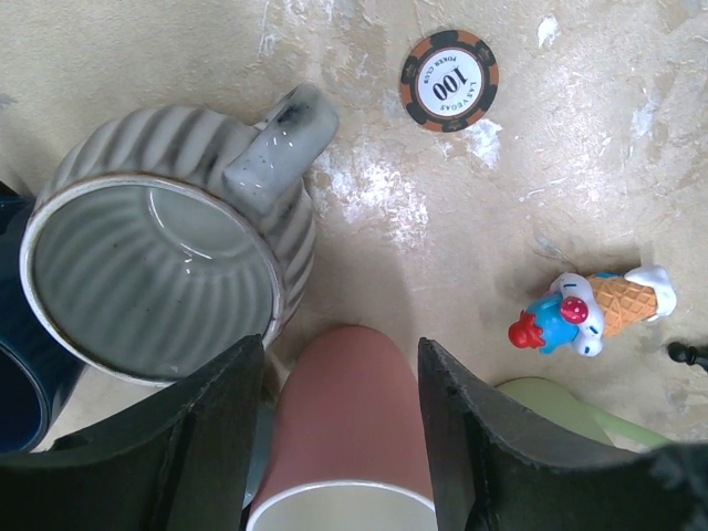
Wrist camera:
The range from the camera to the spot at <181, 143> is 149 mm.
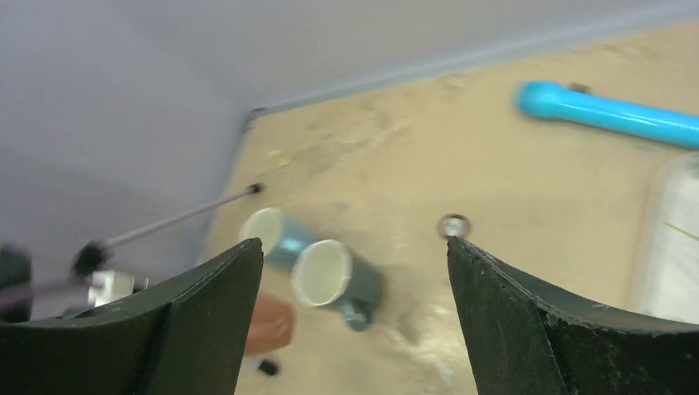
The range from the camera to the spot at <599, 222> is 395 mm.
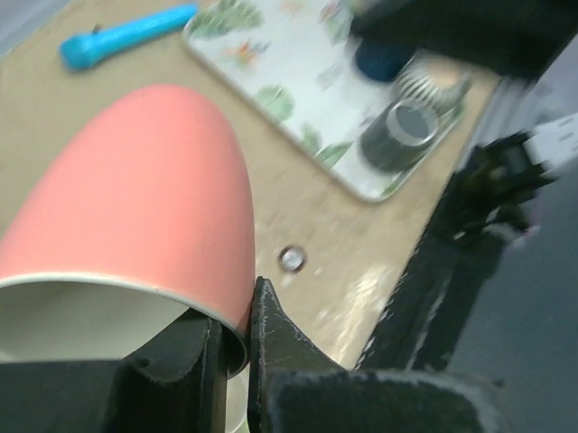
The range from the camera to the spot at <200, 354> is 75 mm.
